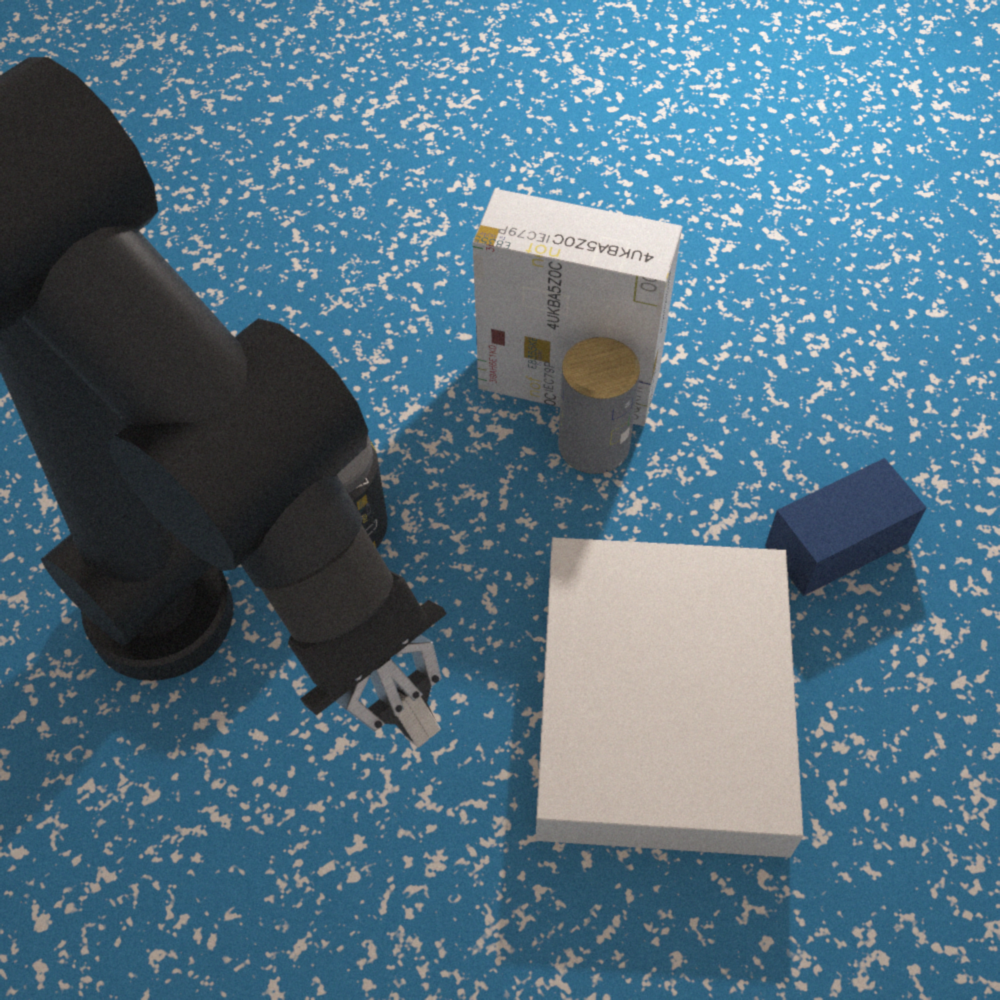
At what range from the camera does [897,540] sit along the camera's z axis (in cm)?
108.3

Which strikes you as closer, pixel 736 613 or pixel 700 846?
pixel 700 846

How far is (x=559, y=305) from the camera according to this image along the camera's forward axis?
1066 millimetres

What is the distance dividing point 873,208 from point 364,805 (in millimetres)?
817

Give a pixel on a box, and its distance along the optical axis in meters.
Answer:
(567, 292), 1.050 meters

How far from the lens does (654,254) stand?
1022 mm

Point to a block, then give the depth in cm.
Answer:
(845, 525), 104.5 cm

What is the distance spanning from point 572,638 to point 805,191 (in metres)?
0.617

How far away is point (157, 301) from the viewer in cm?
60.3

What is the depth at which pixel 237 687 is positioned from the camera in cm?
103.6

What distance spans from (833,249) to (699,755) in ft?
1.973

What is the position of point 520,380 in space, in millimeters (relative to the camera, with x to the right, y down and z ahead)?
(19, -112, 1169)

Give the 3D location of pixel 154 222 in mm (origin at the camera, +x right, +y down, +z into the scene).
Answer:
(-365, -293, 1323)

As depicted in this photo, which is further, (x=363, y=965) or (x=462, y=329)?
(x=462, y=329)

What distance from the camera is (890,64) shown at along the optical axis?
4.744 feet

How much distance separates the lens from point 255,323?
0.665 m

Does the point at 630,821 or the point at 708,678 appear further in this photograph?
the point at 708,678

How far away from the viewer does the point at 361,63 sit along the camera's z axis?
145.6 centimetres

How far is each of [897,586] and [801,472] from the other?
0.448 ft
